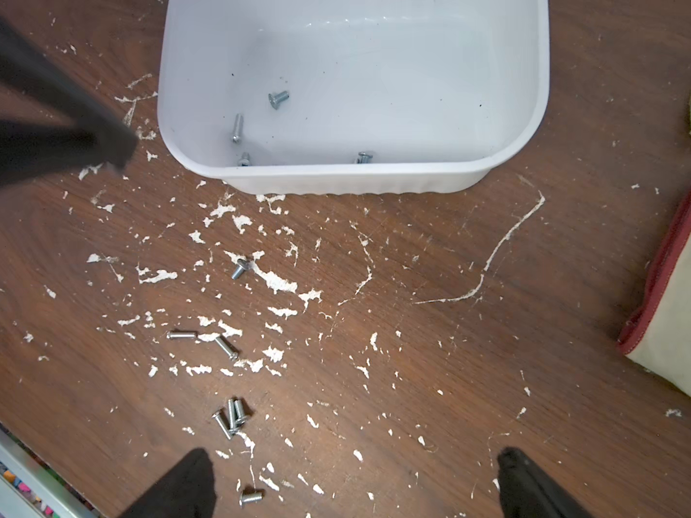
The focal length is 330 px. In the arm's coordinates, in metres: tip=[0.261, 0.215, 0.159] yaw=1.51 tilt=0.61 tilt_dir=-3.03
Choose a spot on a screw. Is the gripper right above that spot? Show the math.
Screw: at (218, 414)
Going straight down, the gripper lands at: (377, 386)
Gap right in the picture ≈ -0.122 m
Gap up in the picture ≈ -0.022 m
Picture right, in the arm's axes = (cos(yaw), sin(yaw)) = (cos(1.51), sin(1.51)) = (0.061, 0.998)
Picture up, in the arm's axes = (-sin(yaw), cos(yaw)) = (-0.998, 0.061)
Move = gap right · picture right + gap up · picture up = -0.122 · (0.061, 0.998) + (-0.022) · (-0.998, 0.061) = (0.015, -0.123) m
Goal = tip + move = (0.261, 0.215) + (0.015, -0.123) = (0.276, 0.092) m
Distance to move = √(0.015² + (-0.123)²) = 0.124 m
Lined up (within 0.02 m)? 0.124 ≥ 0.02, so no
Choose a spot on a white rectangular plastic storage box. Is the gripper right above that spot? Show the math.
White rectangular plastic storage box: at (416, 81)
Going straight down, the gripper lands at: (377, 386)
Gap right in the picture ≈ 0.031 m
Gap up in the picture ≈ 0.223 m
Picture right, in the arm's axes = (cos(yaw), sin(yaw)) = (cos(1.51), sin(1.51)) = (0.061, 0.998)
Picture up, in the arm's axes = (-sin(yaw), cos(yaw)) = (-0.998, 0.061)
Move = gap right · picture right + gap up · picture up = 0.031 · (0.061, 0.998) + 0.223 · (-0.998, 0.061) = (-0.221, 0.045) m
Goal = tip + move = (0.261, 0.215) + (-0.221, 0.045) = (0.040, 0.260) m
Distance to move = √((-0.221)² + 0.045²) = 0.226 m
Lined up (within 0.02 m)? 0.226 ≥ 0.02, so no
